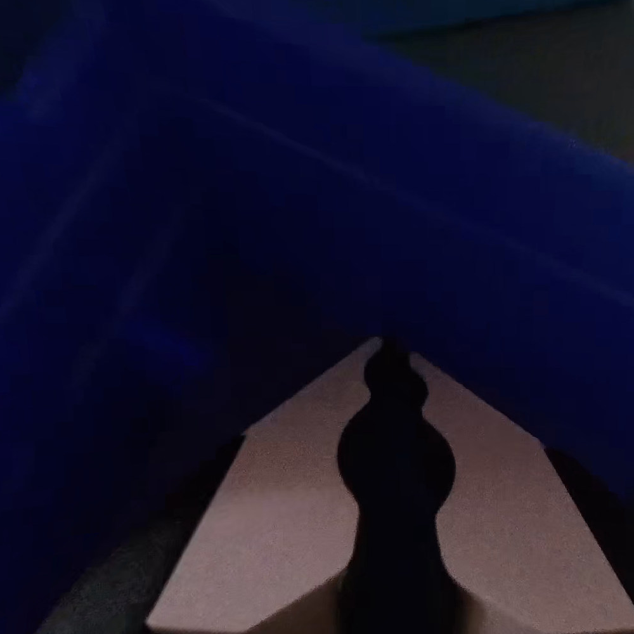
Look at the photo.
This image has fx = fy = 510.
Query: Is the point at [524, 307] less than 3 in out from the lens?
Result: No.
Query: Depth of the point at [215, 48] minus depth of the point at [535, 549], in inches? Digits only.
Result: 1.3
Query: Depth reading at the dark blue bin at [519, 247], in inches? Digits only.
Result: 3.9
Query: From this vantage point, how far off is the point at [258, 4], in inches? Digits only.
Result: 3.6
Query: Depth estimate for the point at [17, 35], please. I need it in inches. Digits only.
Result: 6.6
Query: what is distance of the point at [121, 293] to the camera
I need it in inches. Digits only.
Result: 5.2
Query: How far off is the point at [217, 387] from whoever took this picture, in inches? Digits only.
Result: 6.9
